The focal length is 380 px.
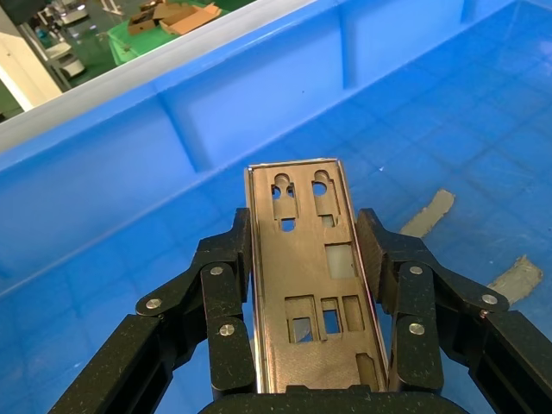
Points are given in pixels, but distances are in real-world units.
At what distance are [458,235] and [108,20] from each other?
2.928 meters

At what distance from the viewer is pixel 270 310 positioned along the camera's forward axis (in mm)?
147

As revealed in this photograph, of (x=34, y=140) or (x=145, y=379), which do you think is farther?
(x=34, y=140)

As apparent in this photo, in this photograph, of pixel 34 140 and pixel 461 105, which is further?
pixel 461 105

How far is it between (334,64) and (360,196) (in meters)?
0.090

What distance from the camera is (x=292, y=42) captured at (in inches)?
8.39

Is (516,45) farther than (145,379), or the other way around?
(516,45)

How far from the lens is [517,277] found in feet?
0.568

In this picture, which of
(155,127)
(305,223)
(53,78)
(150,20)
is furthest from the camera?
(150,20)

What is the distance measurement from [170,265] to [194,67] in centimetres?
10.3

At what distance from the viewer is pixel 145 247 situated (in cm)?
20.9

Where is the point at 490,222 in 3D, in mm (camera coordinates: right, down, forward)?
(111, 8, 193)

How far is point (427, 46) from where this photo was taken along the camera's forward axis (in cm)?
28.2

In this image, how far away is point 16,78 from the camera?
1.404 metres

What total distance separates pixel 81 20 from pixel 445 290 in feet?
10.325

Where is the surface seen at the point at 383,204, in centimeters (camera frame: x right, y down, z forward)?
(5.9, -0.1, 20.7)

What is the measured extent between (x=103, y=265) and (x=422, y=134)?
0.204 meters

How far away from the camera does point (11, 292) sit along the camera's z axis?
203 millimetres

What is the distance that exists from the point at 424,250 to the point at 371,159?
0.347ft

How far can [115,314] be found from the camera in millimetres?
188

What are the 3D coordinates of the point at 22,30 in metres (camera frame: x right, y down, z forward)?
(-0.908, -0.633, 1.350)

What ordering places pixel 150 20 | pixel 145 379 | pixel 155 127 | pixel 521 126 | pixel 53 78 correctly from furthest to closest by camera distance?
pixel 150 20
pixel 53 78
pixel 521 126
pixel 155 127
pixel 145 379

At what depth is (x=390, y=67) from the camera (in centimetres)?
27.3
